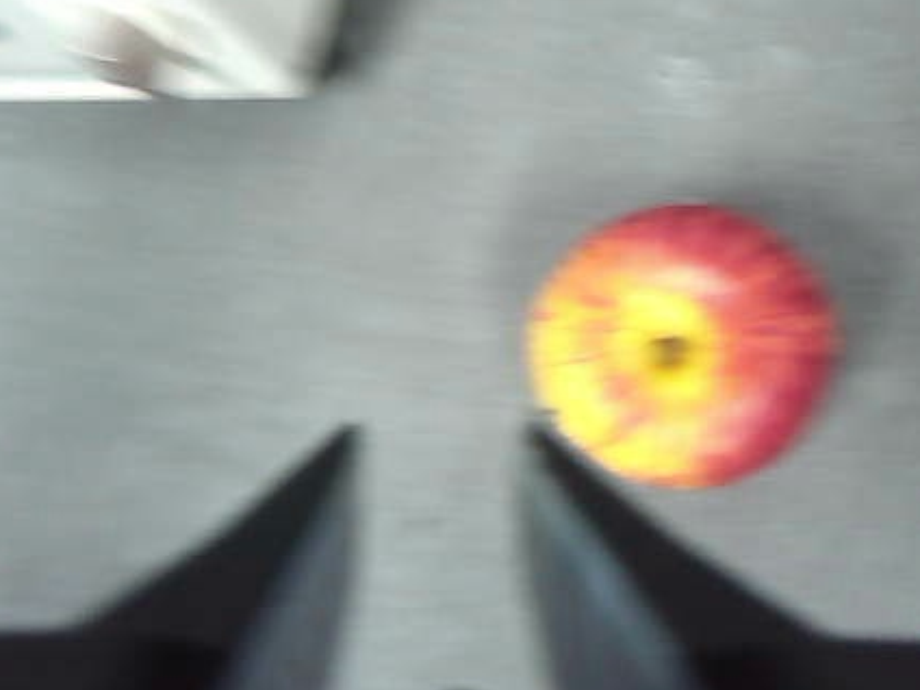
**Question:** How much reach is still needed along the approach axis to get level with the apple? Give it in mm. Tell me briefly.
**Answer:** 106 mm forward.

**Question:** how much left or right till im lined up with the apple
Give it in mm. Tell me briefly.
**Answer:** My estimate is 60 mm to the right.

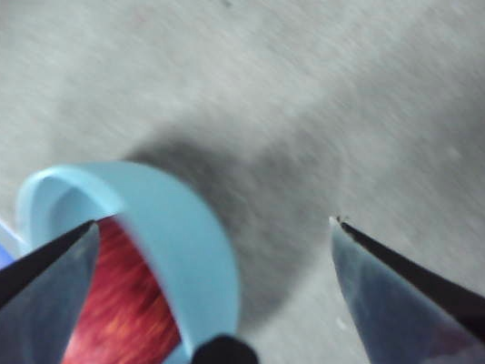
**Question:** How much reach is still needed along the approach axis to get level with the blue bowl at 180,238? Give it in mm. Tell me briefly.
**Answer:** 45 mm forward.

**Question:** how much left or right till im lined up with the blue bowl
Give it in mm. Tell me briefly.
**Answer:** My estimate is 17 mm to the left.

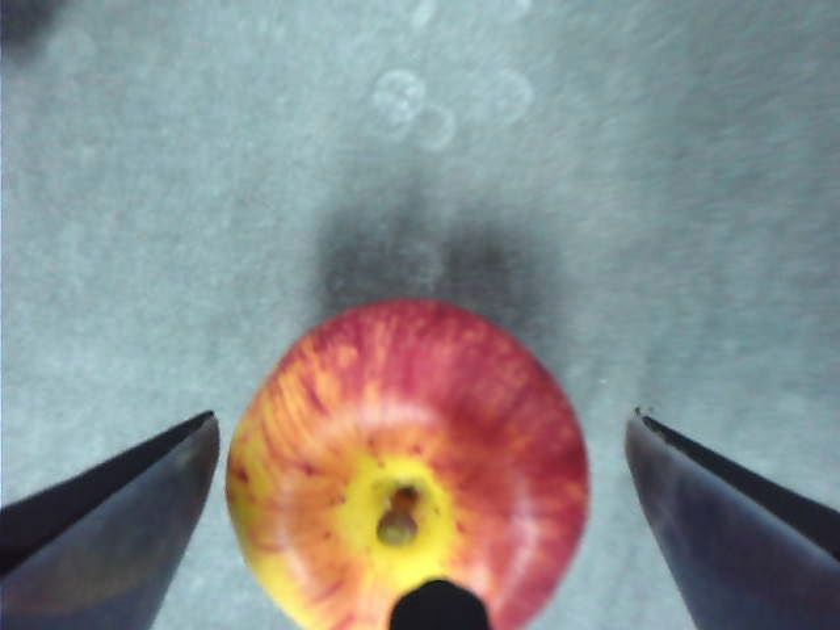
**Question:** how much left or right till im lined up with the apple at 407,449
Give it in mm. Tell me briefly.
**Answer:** My estimate is 4 mm to the left.

